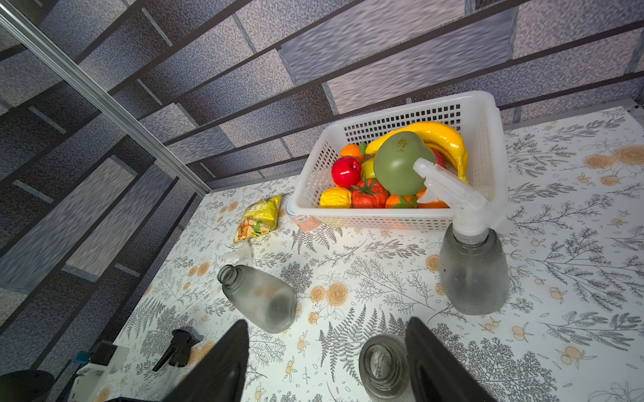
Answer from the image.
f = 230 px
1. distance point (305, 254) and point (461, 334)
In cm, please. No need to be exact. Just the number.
30
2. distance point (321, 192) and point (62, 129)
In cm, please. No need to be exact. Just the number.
70
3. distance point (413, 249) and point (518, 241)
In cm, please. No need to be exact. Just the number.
15
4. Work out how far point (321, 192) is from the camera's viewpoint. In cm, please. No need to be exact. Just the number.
51
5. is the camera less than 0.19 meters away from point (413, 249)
No
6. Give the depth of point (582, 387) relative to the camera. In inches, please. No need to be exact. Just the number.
9
